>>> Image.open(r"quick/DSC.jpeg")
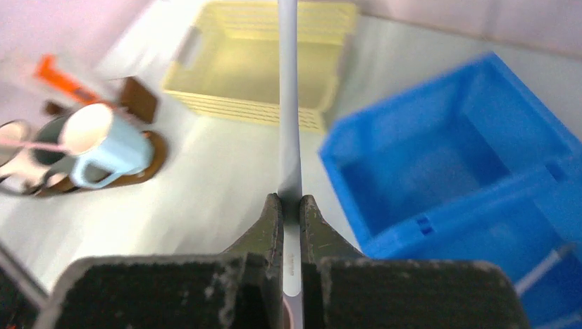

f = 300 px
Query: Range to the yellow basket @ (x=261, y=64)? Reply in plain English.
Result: I'd estimate 57.9 centimetres.
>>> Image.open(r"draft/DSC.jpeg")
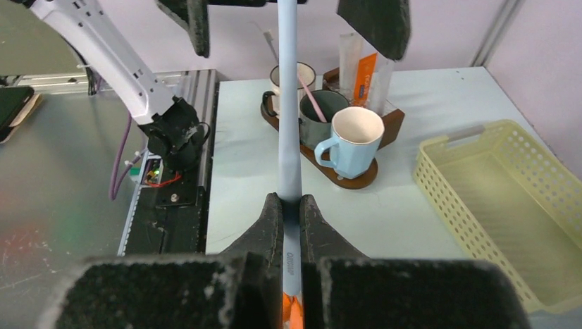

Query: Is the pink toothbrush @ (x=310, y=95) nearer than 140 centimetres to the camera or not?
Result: Yep
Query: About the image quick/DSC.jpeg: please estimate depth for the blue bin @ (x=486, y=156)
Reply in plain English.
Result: About 40.4 centimetres.
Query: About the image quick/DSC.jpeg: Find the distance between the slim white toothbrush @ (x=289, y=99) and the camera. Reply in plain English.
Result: Estimated at 12.2 centimetres.
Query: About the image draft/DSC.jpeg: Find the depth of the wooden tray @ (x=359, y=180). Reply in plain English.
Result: I'd estimate 55.0 centimetres.
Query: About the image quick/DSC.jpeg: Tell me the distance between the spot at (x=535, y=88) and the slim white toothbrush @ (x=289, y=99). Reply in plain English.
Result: Estimated: 47.4 centimetres.
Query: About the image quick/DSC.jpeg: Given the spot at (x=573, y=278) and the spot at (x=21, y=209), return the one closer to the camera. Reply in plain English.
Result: The spot at (x=573, y=278) is closer.
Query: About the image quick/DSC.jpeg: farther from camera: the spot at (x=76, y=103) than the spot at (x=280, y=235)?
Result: Yep
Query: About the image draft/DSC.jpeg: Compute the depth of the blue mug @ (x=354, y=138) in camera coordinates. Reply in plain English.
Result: Roughly 49.1 centimetres from the viewpoint.
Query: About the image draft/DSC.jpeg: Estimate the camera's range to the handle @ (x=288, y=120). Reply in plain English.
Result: Its depth is about 12.5 centimetres.
